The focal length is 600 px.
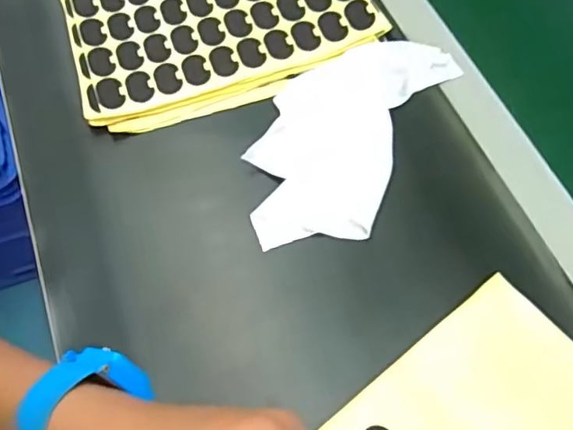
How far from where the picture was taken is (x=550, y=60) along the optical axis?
0.72 m

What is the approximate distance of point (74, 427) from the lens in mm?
227

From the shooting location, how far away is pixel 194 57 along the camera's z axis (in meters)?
0.45

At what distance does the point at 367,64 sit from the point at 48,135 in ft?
0.79

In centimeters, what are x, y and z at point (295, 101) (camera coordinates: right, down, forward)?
(0.6, -8.2, 42.7)

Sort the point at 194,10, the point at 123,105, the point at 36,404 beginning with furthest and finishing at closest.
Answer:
the point at 194,10, the point at 123,105, the point at 36,404

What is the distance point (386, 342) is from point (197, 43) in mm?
261

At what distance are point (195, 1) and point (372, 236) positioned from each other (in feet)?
0.80

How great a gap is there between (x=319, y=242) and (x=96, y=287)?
14.9cm

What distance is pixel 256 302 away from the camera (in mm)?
377

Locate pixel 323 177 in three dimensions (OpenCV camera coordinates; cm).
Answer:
(2.4, -2.5, 40.2)

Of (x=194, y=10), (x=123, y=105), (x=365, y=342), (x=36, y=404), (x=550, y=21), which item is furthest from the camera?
(x=550, y=21)

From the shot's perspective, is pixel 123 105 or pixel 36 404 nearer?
pixel 36 404

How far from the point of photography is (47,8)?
49.9 cm

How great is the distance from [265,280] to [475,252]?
0.13 m

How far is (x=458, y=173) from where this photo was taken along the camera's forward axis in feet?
1.31

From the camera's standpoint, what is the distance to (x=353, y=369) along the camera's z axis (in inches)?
13.97

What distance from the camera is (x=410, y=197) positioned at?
39.8cm

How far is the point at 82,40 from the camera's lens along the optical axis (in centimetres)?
45.3

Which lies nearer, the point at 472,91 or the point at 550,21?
the point at 472,91

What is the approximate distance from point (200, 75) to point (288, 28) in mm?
79

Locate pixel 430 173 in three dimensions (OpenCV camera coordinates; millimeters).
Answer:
(94, -28, 402)
